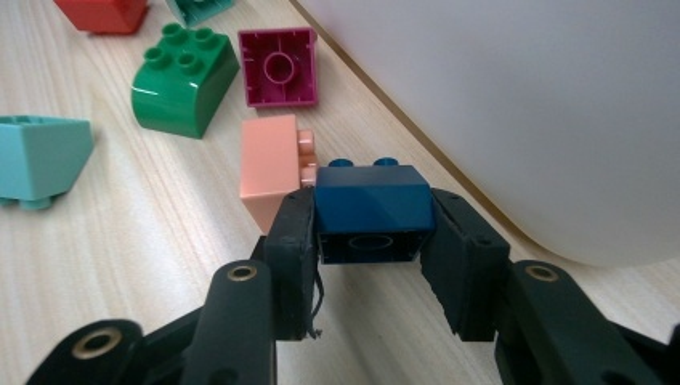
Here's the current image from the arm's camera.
**Question:** How far away from the viewer does the spot at (449, 223) sit? Give it in inches.
**Answer:** 3.1 inches

**Question:** Report the depth value at the spot at (433, 81). Give it in inches.
**Answer:** 4.5 inches

**Question:** In this image, which is closer: the spot at (457, 198) or the spot at (242, 114)?
**Answer:** the spot at (457, 198)

**Question:** does the spot at (517, 218) exceed 3 inches in distance from the camera
(Y/N)
**Answer:** Y

